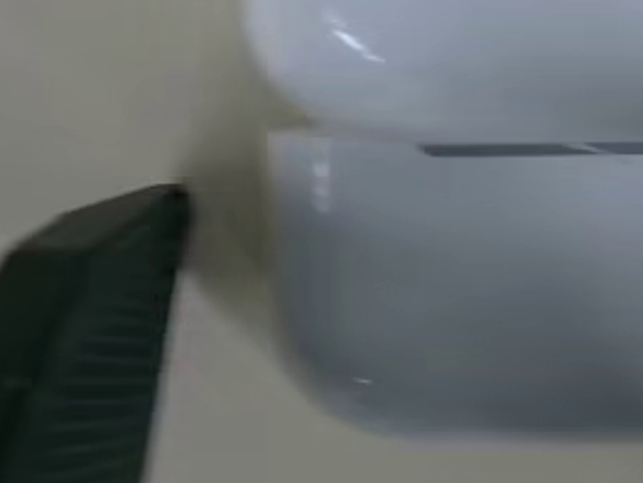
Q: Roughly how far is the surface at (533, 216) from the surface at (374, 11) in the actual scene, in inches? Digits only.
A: 0.9
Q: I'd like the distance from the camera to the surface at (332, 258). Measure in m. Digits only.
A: 0.085
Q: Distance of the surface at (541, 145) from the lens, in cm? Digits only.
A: 7.8
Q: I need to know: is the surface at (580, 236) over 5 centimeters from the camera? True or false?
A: True
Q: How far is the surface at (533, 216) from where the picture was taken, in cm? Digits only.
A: 8.0
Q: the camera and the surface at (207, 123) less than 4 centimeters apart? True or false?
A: False
